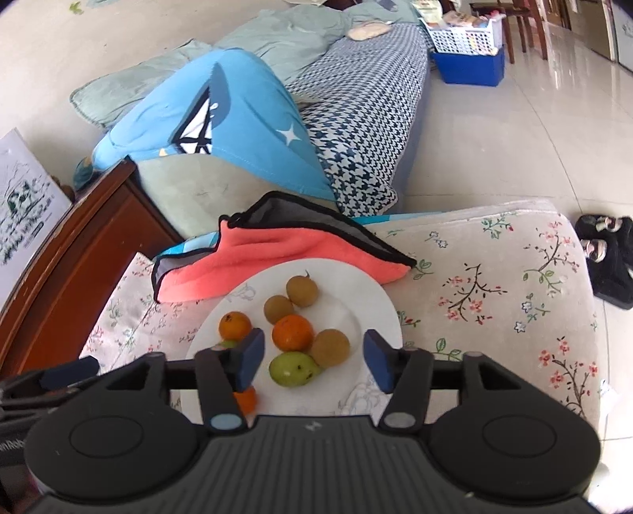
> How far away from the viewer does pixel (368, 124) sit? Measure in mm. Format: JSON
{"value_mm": 507}
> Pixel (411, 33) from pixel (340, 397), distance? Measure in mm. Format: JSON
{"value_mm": 1531}
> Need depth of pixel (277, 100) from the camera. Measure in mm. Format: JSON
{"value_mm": 280}
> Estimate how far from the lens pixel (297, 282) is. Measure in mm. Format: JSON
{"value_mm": 257}
